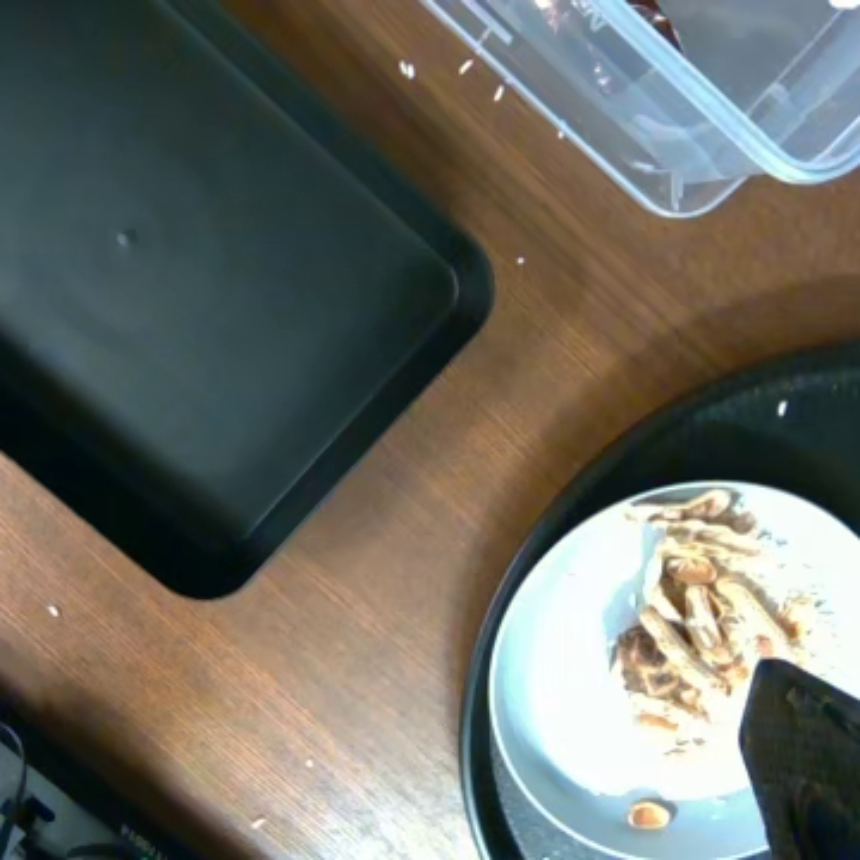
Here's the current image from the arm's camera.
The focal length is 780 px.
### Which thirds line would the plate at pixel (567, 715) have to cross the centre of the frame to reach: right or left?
left

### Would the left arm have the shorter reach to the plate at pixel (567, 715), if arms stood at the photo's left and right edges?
no

